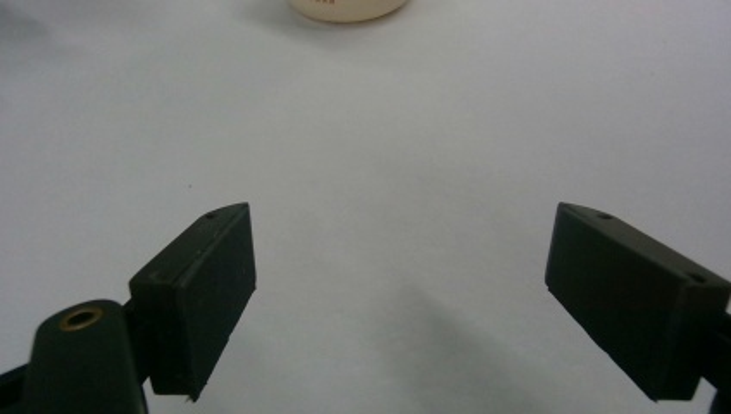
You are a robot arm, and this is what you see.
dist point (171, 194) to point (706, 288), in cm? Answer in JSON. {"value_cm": 19.3}
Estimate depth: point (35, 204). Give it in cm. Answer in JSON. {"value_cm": 18.2}
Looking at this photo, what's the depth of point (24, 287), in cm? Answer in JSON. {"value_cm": 15.6}
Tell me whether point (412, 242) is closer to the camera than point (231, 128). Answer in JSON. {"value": true}
